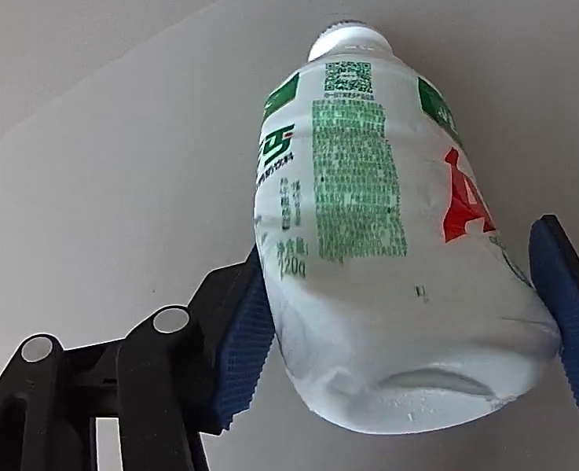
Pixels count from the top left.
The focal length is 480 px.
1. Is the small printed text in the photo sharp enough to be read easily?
No, it is blurry.
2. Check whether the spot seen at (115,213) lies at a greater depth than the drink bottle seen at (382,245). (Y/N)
Y
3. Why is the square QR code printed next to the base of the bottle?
The QR code is in fact printed near the cap end of the bottle, not next to its base.
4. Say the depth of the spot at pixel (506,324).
84 mm
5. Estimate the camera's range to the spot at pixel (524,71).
198 mm
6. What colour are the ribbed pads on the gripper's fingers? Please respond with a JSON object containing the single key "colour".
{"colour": "blue"}
